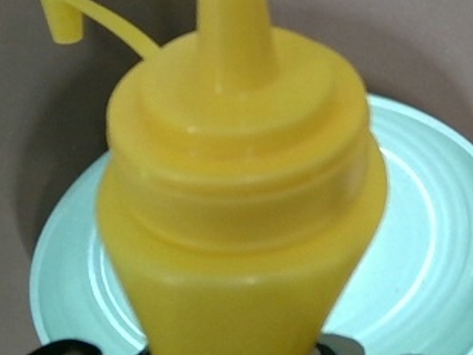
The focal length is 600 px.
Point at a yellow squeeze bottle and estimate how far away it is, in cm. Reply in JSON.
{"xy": [241, 199], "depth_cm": 7.6}
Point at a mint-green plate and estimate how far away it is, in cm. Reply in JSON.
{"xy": [429, 291], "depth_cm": 28.2}
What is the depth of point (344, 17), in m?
0.217
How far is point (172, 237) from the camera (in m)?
0.080
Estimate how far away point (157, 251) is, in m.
0.080
